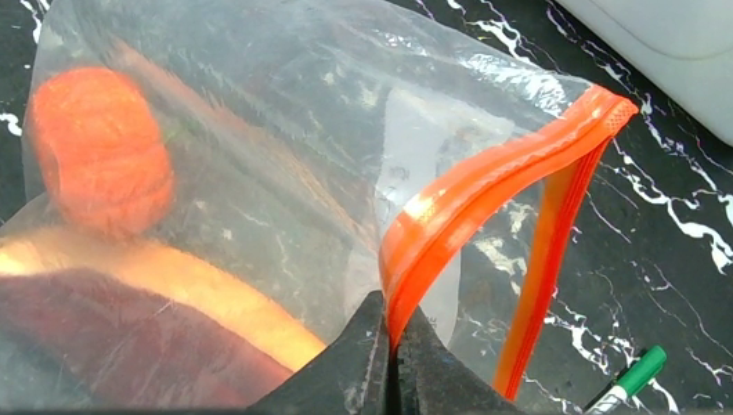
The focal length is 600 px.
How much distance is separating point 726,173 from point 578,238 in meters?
0.156

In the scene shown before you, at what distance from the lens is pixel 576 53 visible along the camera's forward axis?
46.8cm

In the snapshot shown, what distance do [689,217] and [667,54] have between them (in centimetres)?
12.1

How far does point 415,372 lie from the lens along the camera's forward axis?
0.306ft

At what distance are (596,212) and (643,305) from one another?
2.77 inches

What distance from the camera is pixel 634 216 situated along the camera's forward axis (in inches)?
16.37

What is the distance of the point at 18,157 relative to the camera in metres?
0.341

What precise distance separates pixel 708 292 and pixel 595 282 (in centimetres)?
9.1

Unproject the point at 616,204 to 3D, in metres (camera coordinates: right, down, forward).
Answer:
(0.178, -0.002, 0.417)

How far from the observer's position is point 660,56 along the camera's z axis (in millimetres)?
438

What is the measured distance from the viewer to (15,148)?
0.343m

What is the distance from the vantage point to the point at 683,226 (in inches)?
16.63

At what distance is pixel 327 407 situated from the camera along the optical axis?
0.263ft

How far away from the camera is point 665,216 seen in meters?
0.422

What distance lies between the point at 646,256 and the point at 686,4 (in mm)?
172

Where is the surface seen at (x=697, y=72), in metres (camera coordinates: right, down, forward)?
(0.242, -0.098, 0.424)

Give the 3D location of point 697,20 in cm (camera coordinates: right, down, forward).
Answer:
(22.4, -12.7, 39.5)
